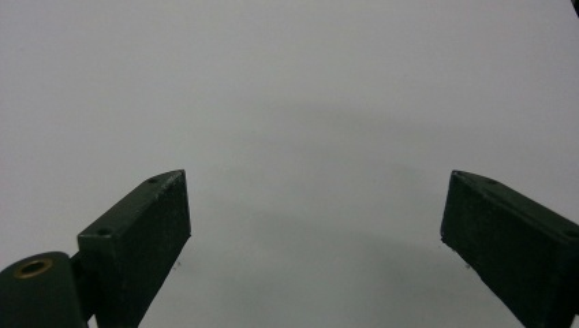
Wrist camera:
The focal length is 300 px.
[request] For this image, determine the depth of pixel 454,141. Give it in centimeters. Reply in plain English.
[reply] Pixel 454,141 has a depth from the camera of 15 centimeters.
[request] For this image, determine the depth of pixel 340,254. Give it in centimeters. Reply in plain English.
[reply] Pixel 340,254 has a depth from the camera of 12 centimeters.
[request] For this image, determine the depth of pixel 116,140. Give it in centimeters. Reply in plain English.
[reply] Pixel 116,140 has a depth from the camera of 16 centimeters.
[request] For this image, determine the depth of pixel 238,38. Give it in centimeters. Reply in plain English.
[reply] Pixel 238,38 has a depth from the camera of 20 centimeters.
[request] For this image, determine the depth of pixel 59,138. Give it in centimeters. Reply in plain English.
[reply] Pixel 59,138 has a depth from the camera of 16 centimeters.
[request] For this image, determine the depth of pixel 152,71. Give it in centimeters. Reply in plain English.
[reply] Pixel 152,71 has a depth from the camera of 19 centimeters.
